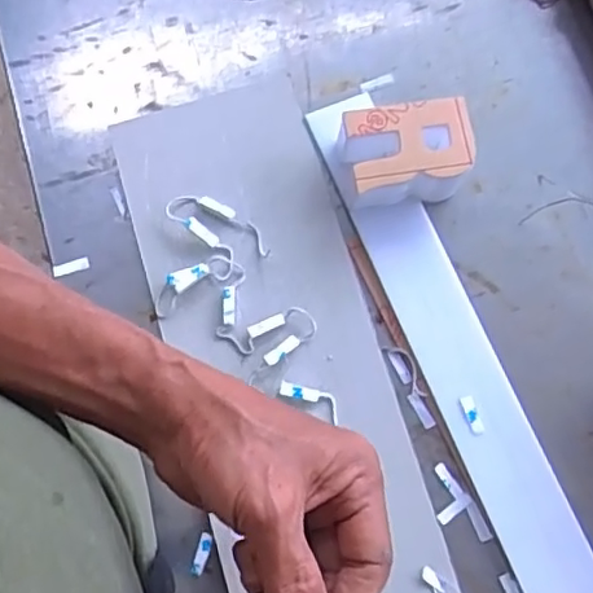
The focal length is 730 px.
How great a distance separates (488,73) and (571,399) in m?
0.242

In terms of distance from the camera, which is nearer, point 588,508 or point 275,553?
point 275,553

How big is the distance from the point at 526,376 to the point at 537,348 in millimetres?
20

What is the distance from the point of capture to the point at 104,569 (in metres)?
0.290

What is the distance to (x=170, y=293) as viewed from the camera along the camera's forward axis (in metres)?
0.496

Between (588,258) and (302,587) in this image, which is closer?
(302,587)

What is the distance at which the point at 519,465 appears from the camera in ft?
1.534

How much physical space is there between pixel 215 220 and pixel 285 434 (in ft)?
0.755

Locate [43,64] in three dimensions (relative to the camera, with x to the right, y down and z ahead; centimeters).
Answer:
(-19.0, -17.4, 54.1)

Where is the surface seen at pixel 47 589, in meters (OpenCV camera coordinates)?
(-0.089, 0.104, 0.259)

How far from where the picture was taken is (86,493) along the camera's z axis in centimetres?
30.5

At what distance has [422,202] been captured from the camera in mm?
511

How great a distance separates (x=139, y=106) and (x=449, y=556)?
0.378m

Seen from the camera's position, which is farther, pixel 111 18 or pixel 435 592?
pixel 111 18

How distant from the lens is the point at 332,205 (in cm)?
51.4

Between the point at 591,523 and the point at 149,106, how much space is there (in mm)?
418

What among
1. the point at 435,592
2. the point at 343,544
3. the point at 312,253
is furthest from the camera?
the point at 312,253

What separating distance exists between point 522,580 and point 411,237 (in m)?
0.232

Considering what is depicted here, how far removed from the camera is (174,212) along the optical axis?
1.661 ft

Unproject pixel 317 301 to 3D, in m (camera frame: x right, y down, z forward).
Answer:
(0.014, 0.003, 0.494)

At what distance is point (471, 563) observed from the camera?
1.519 feet

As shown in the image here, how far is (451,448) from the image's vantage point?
47.8cm

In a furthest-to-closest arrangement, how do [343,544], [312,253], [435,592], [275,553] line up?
[312,253]
[435,592]
[343,544]
[275,553]
